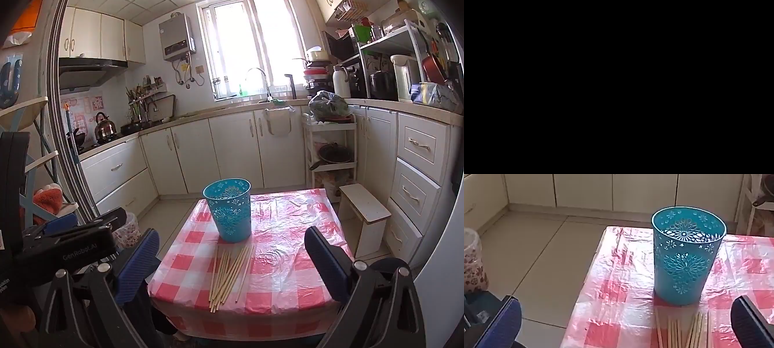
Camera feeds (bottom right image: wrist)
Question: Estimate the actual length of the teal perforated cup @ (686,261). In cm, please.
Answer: Around 19.4 cm.

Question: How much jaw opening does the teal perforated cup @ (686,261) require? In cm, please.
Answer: Around 11.4 cm.

